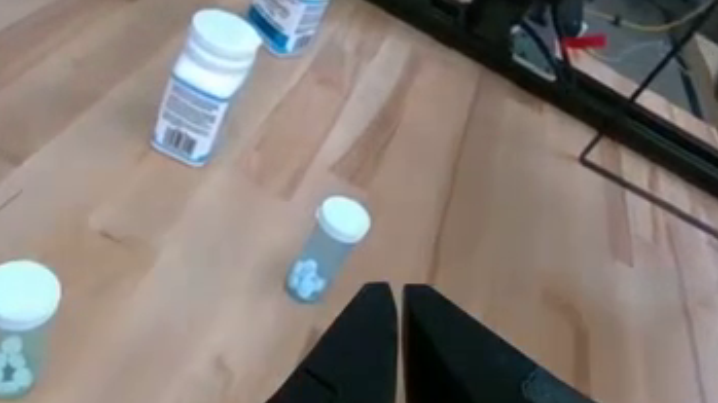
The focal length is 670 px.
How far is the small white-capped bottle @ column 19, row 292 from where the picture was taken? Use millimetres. 238 millimetres
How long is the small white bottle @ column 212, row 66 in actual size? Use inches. 3.6 inches
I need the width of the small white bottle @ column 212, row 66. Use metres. 0.036 metres
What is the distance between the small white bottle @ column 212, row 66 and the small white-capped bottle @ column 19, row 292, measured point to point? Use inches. 6.9 inches
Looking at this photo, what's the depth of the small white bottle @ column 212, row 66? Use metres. 0.368 metres
